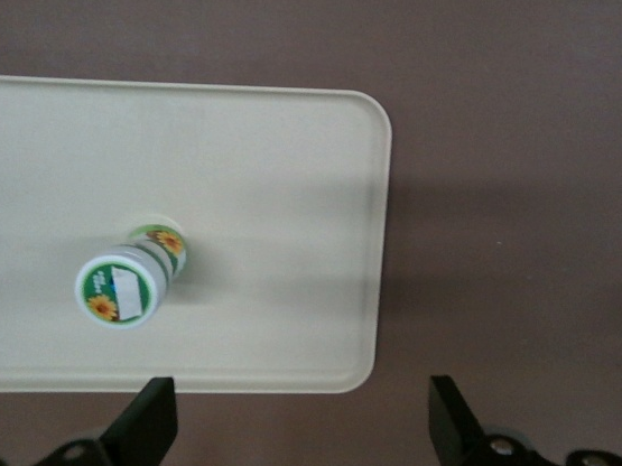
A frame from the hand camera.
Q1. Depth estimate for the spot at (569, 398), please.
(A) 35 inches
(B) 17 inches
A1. (B) 17 inches

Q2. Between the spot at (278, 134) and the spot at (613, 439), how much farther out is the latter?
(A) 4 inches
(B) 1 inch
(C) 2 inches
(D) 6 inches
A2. (A) 4 inches

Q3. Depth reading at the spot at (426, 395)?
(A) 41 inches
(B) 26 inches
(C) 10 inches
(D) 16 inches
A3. (D) 16 inches

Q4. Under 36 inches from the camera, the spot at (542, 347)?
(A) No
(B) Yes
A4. (B) Yes

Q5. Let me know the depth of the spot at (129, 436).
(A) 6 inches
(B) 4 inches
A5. (B) 4 inches

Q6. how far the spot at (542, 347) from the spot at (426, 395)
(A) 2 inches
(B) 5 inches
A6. (B) 5 inches

